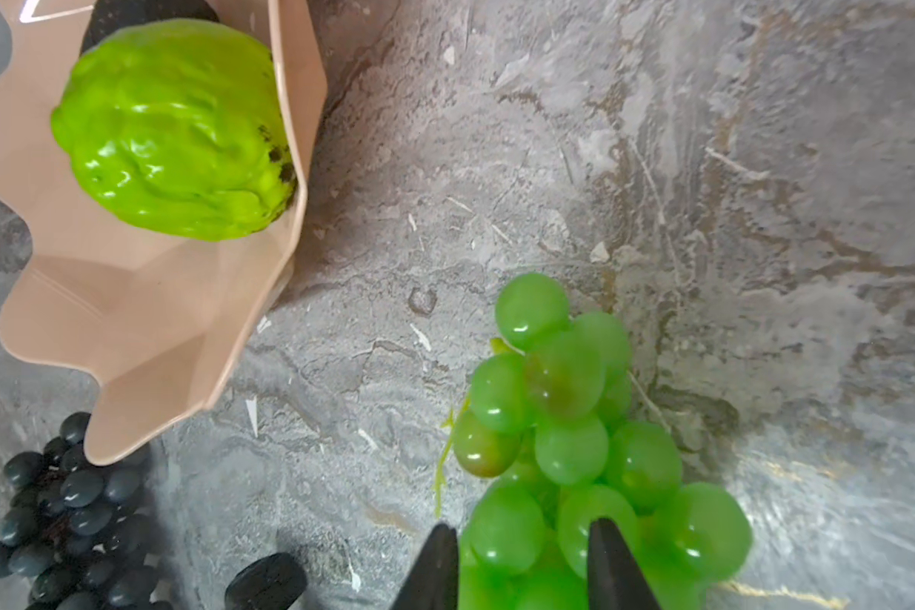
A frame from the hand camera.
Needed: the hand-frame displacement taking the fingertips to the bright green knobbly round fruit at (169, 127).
You'd move 0.11 m to the left, 0.05 m up and 0.10 m forward.
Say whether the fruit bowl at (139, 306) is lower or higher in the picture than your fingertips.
The fruit bowl at (139, 306) is higher in the picture.
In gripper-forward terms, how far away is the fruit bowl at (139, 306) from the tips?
0.15 m along the approach axis.
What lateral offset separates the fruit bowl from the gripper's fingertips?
0.18 m to the left, more or less.
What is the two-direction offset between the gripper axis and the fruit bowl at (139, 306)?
In the gripper frame, pointing the fingers straight at the fruit bowl at (139, 306) calls for a shift of 0.18 m to the left and 0.04 m down.
